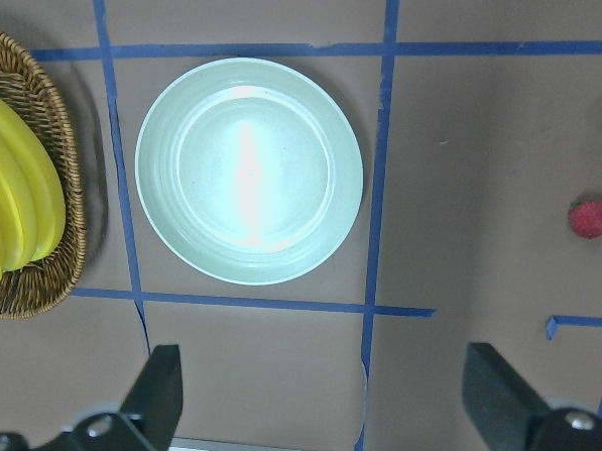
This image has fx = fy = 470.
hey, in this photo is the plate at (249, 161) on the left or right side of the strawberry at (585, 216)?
left
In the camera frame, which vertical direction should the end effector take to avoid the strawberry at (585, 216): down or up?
down
